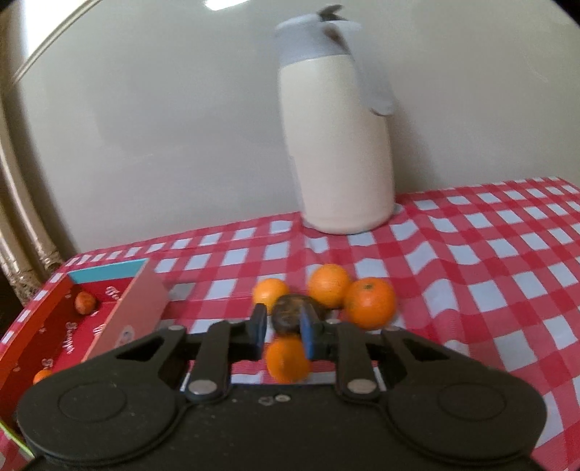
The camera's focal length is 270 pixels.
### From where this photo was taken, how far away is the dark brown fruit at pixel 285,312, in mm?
~201 millimetres

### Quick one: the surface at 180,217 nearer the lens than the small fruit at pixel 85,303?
no

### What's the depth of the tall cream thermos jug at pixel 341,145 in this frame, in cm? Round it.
~27 centimetres

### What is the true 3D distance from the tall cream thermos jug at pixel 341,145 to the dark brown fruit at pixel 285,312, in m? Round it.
~0.18 metres

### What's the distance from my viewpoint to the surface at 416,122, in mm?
~355 millimetres

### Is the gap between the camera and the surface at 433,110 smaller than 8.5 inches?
no

